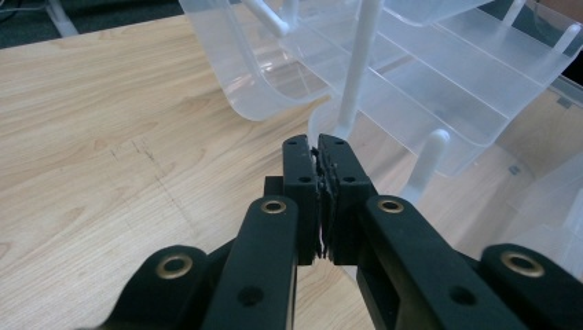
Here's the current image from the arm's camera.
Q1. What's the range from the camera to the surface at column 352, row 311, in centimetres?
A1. About 23.8 centimetres

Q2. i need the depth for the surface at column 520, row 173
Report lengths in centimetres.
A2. About 37.9 centimetres

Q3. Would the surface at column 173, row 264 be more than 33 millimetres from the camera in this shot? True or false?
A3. True

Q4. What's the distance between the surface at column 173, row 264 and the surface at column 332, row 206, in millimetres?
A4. About 46 millimetres

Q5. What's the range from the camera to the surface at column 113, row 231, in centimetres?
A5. About 24.1 centimetres

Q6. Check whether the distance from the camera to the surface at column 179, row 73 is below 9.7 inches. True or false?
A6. False

